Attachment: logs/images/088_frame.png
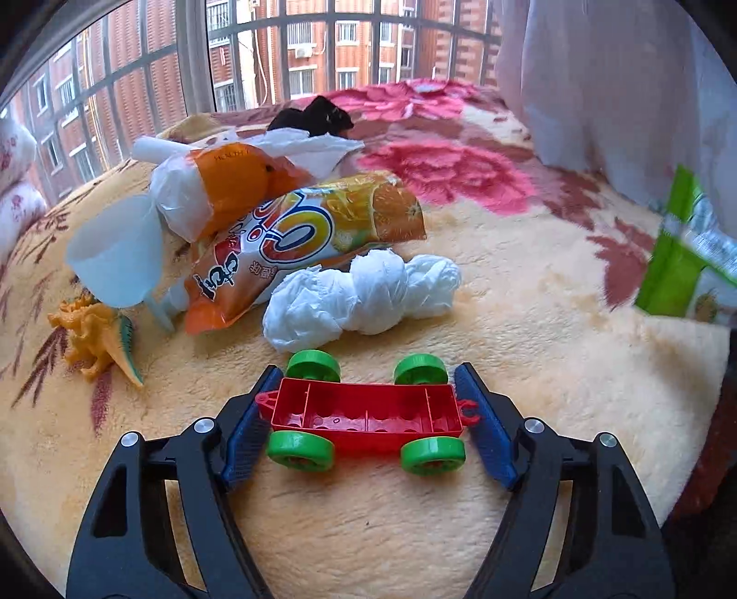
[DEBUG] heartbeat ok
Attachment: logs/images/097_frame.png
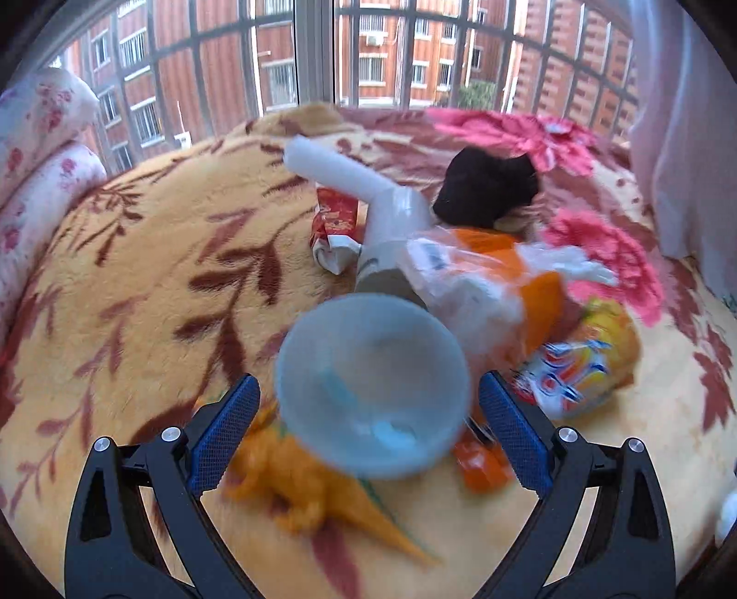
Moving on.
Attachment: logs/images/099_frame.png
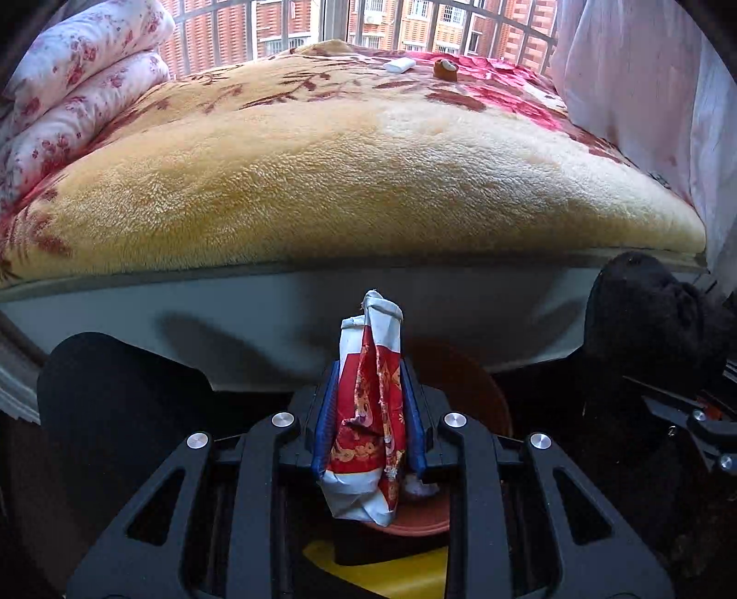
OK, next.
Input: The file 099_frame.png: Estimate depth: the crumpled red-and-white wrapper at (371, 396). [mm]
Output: From where the picture was taken, the crumpled red-and-white wrapper at (371, 396) is about 88 millimetres away.
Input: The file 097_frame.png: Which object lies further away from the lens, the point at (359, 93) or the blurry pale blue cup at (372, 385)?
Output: Comparing the blurry pale blue cup at (372, 385) and the point at (359, 93), the more distant object is the point at (359, 93).
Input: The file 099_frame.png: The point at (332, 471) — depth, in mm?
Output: The distance from the camera to the point at (332, 471) comes out to 77 millimetres.
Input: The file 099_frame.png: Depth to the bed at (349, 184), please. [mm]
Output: The distance from the camera to the bed at (349, 184) comes out to 141 millimetres.
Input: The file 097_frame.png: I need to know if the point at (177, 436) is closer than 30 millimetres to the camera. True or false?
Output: False.
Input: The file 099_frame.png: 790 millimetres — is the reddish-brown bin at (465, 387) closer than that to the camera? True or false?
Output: True.
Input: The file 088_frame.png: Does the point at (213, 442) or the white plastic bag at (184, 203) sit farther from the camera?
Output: Between the point at (213, 442) and the white plastic bag at (184, 203), the greater distance from the camera belongs to the white plastic bag at (184, 203).
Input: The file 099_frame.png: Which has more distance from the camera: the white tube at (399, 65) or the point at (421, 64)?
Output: Measured from the camera, the farther of the point at (421, 64) and the white tube at (399, 65) is the point at (421, 64).
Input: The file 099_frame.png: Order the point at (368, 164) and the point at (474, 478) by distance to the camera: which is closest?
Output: For the point at (368, 164) versus the point at (474, 478), closer to the camera is the point at (474, 478).
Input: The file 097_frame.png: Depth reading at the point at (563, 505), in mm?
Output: From the lens, the point at (563, 505) is about 40 millimetres away.
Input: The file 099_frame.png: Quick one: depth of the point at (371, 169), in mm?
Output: Relative to the camera, the point at (371, 169) sits at a depth of 142 millimetres.
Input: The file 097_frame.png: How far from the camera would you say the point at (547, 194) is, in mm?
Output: The distance between the lens and the point at (547, 194) is 289 millimetres.
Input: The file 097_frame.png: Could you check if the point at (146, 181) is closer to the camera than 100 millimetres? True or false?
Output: False.
